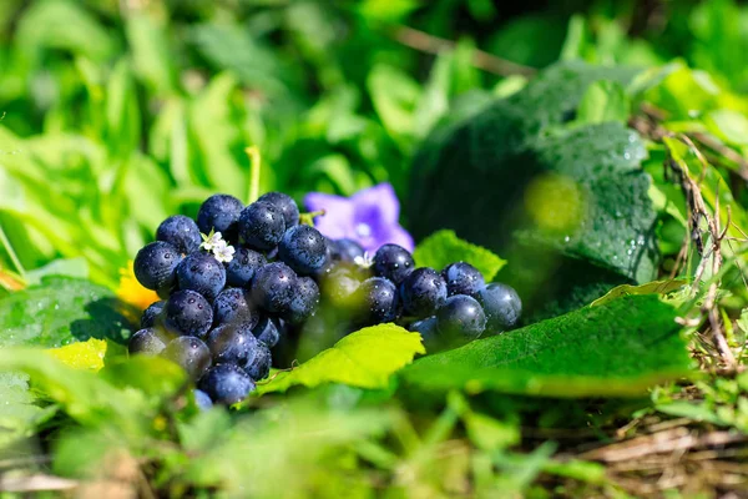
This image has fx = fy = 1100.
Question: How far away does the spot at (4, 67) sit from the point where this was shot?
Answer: 62.7 cm

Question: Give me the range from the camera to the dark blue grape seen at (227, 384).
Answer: 30.1 cm

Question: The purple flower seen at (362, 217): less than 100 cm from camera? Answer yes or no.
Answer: Yes

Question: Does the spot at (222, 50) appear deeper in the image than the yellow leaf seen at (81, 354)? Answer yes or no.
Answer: Yes

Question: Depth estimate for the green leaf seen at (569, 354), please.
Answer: 29.7 cm

